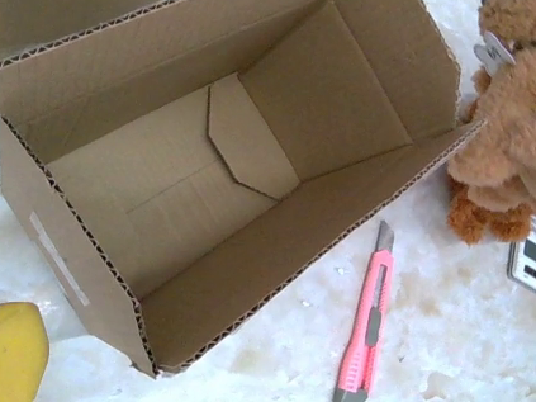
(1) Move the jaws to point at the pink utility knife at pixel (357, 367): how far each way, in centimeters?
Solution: right by 6.2 centimetres / down by 31.8 centimetres
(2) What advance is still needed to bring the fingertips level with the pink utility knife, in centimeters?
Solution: approximately 26.3 centimetres
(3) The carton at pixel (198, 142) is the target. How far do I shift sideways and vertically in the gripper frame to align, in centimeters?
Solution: left by 8.7 centimetres / down by 12.2 centimetres
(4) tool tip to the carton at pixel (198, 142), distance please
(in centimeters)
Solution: approximately 37.4 centimetres
